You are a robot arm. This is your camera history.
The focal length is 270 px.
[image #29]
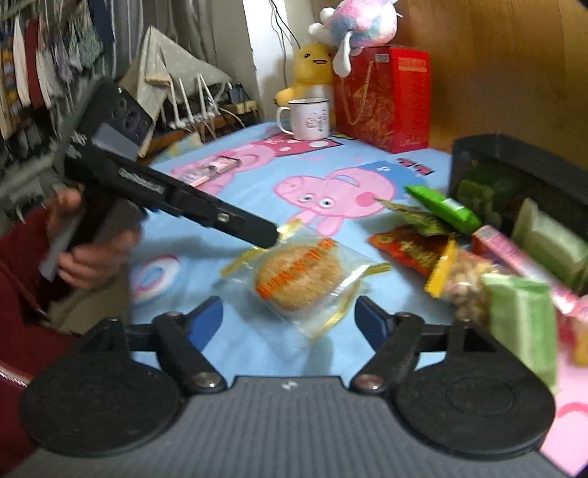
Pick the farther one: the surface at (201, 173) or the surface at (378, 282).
the surface at (201, 173)
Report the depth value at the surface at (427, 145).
480mm
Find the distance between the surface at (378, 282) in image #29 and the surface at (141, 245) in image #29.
285mm
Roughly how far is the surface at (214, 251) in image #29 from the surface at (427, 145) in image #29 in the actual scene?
455mm
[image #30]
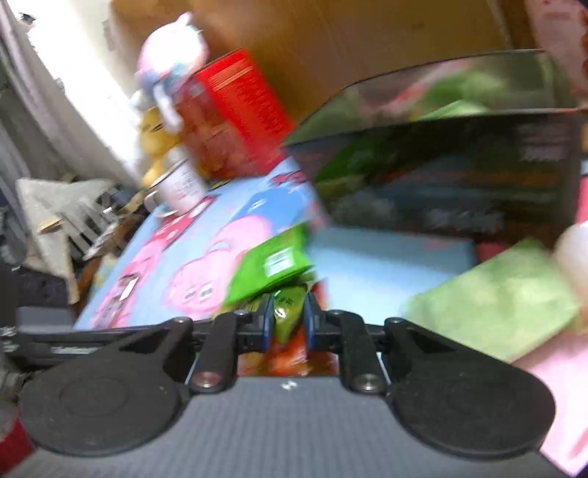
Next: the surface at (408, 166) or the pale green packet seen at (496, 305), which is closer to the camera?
the pale green packet seen at (496, 305)
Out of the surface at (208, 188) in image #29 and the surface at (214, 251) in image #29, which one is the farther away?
the surface at (208, 188) in image #29
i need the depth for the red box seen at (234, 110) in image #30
374mm
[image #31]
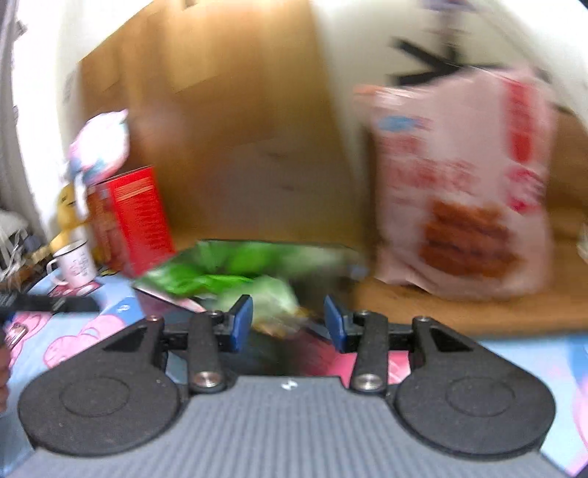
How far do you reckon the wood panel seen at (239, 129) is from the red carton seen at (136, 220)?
245mm
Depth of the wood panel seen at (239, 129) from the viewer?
380mm
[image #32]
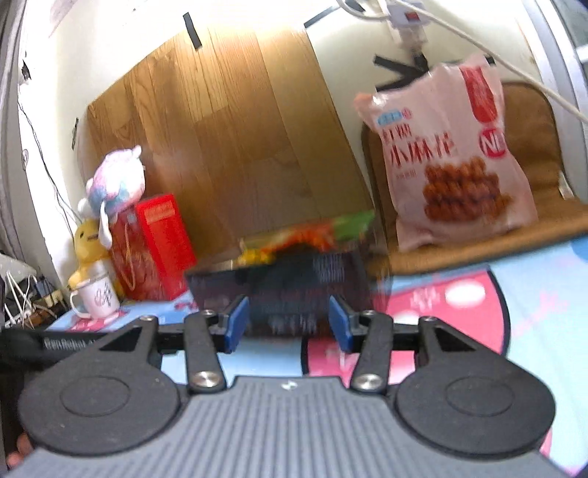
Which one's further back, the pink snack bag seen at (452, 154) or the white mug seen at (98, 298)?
the white mug
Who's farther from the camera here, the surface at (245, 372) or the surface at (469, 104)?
the surface at (469, 104)
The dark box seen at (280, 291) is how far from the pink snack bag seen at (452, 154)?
261mm
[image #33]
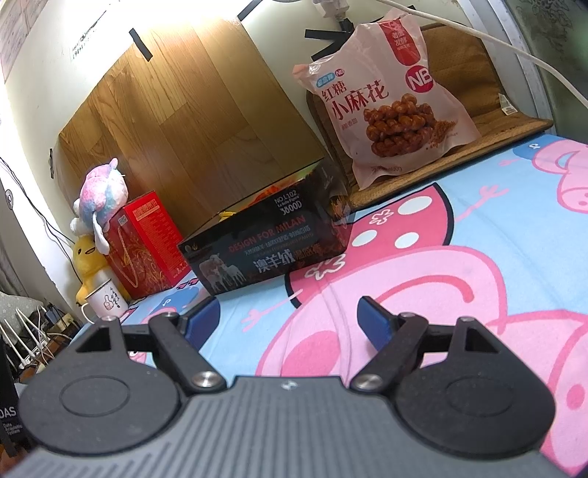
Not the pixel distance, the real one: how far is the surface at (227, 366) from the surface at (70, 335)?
855mm
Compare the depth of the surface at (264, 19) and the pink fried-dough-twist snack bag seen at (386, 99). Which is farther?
the surface at (264, 19)
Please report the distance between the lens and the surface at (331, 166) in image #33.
334mm
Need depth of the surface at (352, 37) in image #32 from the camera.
355mm
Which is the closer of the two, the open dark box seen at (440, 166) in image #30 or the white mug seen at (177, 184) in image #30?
the open dark box
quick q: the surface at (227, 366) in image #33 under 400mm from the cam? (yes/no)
yes
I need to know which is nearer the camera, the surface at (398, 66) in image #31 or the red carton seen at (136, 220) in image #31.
the surface at (398, 66) in image #31
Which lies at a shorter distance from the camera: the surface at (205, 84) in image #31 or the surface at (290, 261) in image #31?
the surface at (290, 261) in image #31
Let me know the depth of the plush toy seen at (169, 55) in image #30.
348mm
